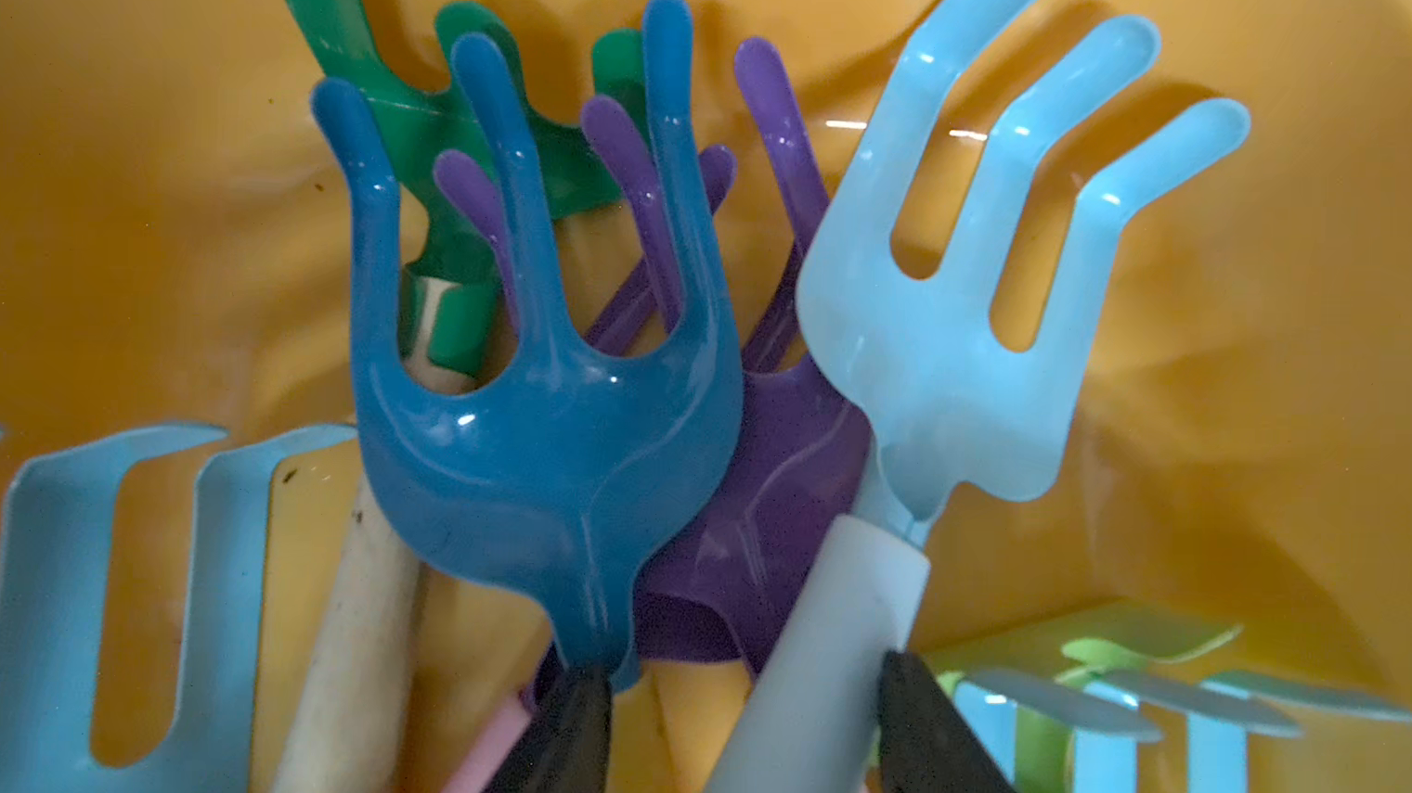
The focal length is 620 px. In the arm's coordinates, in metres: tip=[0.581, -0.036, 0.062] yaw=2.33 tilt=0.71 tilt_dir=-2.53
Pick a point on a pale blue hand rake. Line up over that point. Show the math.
Pale blue hand rake: at (975, 263)
Where the gripper would land: (742, 684)
Gap right in the image ~ 0.048 m
Gap up in the image ~ 0.067 m
Image right, in the arm's axes = (cos(yaw), sin(yaw)) = (cos(2.33), sin(2.33)) = (-0.688, 0.725)
Image up, in the arm's axes = (-sin(yaw), cos(yaw)) = (-0.725, -0.688)
Move = gap right * image right + gap up * image up = 0.048 * (-0.688, 0.725) + 0.067 * (-0.725, -0.688) = (-0.082, -0.011) m
Goal = tip + move = (0.581, -0.036) + (-0.082, -0.011) = (0.499, -0.047) m
Length of the move = sqrt((-0.082)**2 + (-0.011)**2) = 0.083 m
Lined up before moving (within 0.02 m)? 0.083 >= 0.02, so no
